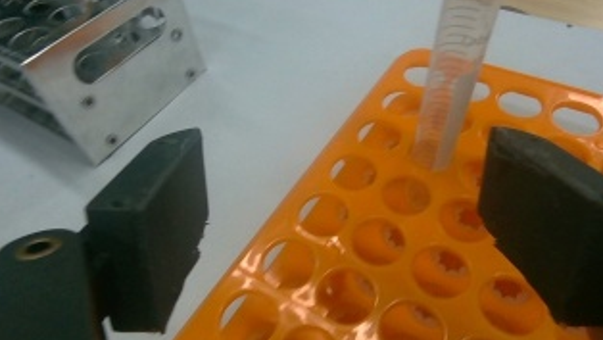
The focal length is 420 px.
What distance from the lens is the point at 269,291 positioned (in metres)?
0.138

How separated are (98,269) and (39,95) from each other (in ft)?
0.592

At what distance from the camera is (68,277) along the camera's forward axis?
2.42 inches

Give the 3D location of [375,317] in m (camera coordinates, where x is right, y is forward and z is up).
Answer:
(0.023, 0.128, -0.045)

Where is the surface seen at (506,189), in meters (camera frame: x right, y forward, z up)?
(0.045, 0.090, -0.004)

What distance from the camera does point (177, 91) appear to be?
282mm

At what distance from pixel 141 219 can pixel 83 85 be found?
18.7 cm

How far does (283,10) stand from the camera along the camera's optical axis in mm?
336

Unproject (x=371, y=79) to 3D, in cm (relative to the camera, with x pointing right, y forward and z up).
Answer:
(4.6, 27.1, 5.9)

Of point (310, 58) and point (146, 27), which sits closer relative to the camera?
point (146, 27)

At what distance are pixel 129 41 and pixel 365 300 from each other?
0.650 ft

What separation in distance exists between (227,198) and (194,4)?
21.3cm

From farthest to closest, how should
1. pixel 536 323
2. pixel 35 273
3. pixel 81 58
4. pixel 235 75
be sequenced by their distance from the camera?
pixel 235 75 > pixel 81 58 > pixel 536 323 > pixel 35 273

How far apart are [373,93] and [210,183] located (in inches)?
4.06

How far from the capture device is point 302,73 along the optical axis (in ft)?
0.930

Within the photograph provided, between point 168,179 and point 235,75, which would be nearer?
point 168,179

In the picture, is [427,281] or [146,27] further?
[146,27]

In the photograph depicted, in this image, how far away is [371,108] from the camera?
0.605 feet

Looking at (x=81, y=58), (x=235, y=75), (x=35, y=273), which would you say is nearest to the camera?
(x=35, y=273)

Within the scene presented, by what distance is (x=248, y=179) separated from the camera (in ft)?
0.758

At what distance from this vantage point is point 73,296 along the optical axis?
0.058 meters

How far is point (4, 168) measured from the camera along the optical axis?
0.260 metres
